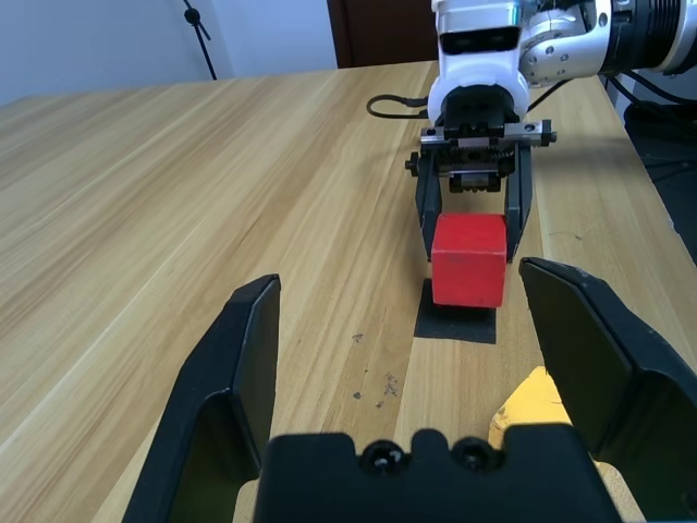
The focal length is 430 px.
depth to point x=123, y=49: 55.0 inches.
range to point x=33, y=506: 8.4 inches.
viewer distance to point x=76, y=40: 48.7 inches.
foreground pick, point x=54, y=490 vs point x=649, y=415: Point x=649, y=415.
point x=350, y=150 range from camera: 19.1 inches.
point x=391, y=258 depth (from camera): 13.0 inches.
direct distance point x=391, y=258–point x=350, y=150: 7.9 inches.
